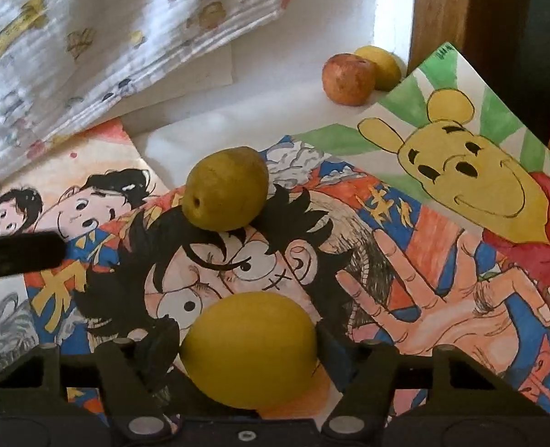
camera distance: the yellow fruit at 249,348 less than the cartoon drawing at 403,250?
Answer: Yes.
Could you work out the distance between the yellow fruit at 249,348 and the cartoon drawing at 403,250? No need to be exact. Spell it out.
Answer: Thirteen centimetres.
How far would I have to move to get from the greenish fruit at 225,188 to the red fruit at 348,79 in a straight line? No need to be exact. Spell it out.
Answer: Twenty-three centimetres.
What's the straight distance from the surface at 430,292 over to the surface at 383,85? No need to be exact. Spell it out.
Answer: Twenty-nine centimetres.
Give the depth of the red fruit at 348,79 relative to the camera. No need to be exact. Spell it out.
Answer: Thirty-six centimetres.
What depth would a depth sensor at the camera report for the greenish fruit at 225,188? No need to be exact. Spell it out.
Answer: Twenty-one centimetres.
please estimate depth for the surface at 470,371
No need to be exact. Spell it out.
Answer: Seven centimetres.
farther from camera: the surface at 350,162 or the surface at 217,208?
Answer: The surface at 350,162.
